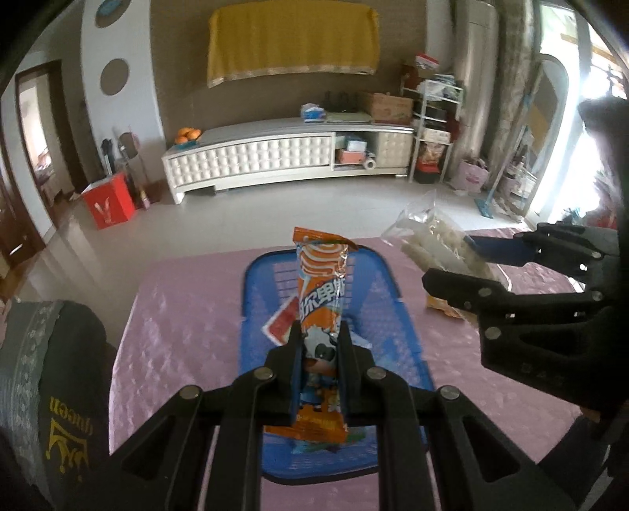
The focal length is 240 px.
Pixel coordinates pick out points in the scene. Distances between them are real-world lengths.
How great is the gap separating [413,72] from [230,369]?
196.1 centimetres

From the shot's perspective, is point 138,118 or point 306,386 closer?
point 306,386

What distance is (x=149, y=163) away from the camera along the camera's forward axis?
1.441 meters

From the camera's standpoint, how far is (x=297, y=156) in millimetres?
1433

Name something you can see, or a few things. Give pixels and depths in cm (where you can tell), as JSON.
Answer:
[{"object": "pink tabletop", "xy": [181, 326], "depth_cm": 35.9}, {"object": "blue basket", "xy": [389, 291], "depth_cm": 27.2}, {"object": "red-and-white packet", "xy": [281, 324], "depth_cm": 31.2}, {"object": "small orange packet", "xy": [442, 309]}, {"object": "orange wafer pack", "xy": [320, 291], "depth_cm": 10.8}]

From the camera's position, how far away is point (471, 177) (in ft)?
4.853

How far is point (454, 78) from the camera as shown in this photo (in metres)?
1.125

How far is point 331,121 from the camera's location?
133.6 centimetres

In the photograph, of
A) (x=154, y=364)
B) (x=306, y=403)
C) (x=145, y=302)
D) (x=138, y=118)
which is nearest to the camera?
(x=306, y=403)

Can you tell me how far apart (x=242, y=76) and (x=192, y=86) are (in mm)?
385

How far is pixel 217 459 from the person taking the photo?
3.9cm

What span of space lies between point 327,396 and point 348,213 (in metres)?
1.334

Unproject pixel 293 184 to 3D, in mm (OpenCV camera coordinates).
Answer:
(-170, -542, 1586)

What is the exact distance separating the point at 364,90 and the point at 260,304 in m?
1.786

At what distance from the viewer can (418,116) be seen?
132.7 centimetres

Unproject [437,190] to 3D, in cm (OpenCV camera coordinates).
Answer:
(90.0, -54.9, 160.2)

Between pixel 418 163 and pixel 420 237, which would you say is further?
pixel 418 163

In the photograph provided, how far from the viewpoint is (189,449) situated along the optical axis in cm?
4.2
